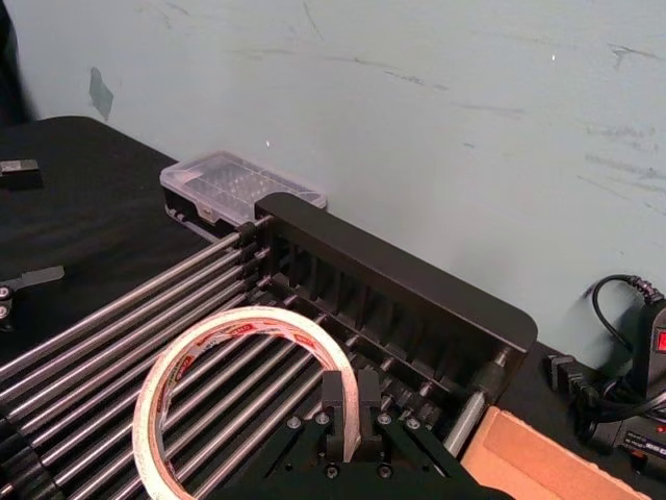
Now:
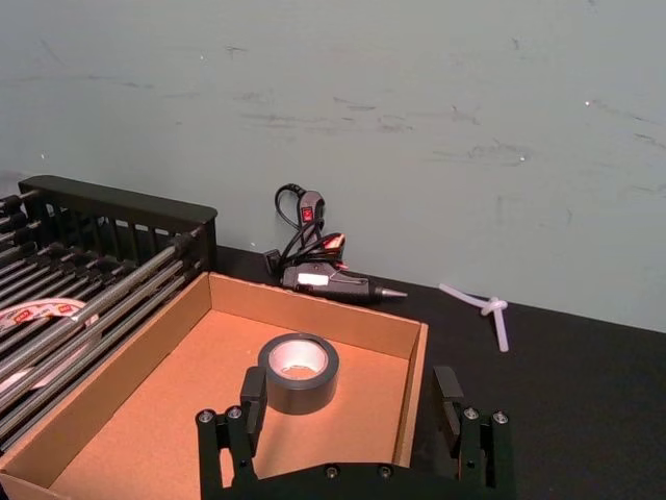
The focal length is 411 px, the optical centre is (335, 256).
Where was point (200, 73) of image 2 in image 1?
[538, 82]
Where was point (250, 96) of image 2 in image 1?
[622, 133]
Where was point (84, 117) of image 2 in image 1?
[332, 109]
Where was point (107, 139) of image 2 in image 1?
[354, 142]
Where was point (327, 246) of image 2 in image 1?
out of view
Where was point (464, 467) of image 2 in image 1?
on the gripper
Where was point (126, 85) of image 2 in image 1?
[404, 80]
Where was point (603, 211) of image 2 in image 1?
out of view
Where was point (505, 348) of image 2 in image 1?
out of view
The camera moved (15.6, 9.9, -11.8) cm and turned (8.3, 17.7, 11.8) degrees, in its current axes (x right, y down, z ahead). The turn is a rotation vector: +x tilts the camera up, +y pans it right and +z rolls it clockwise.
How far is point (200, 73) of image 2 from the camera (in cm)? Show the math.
Same point in image 1: (538, 82)
Lens distortion: small
With the camera's turn undone = (538, 82) rotated by (-8.3, -17.7, -11.8) degrees = (364, 139)
Disparity in x = 364 - 200 = 164 px
Pixels from centre = 364 - 335 = 29 px
Depth = (focal length * move right - pixels from centre * move ahead) / disparity = (411 * 15.6 - 29 * (-11.8)) / 164 = (6411.6 - (-342.2)) / 164 = 6753.8 / 164 = 41.2 cm
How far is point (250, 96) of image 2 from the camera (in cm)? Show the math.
Same point in image 1: (622, 133)
Lens distortion: small
With the camera's turn undone = (622, 133) rotated by (-8.3, -17.7, -11.8) degrees = (437, 173)
Disparity in x = 437 - 250 = 187 px
Pixels from centre = 437 - 335 = 102 px
Depth = (focal length * move right - pixels from centre * move ahead) / disparity = (411 * 15.6 - 102 * (-11.8)) / 187 = (6411.6 - (-1203.6)) / 187 = 7615.2 / 187 = 40.7 cm
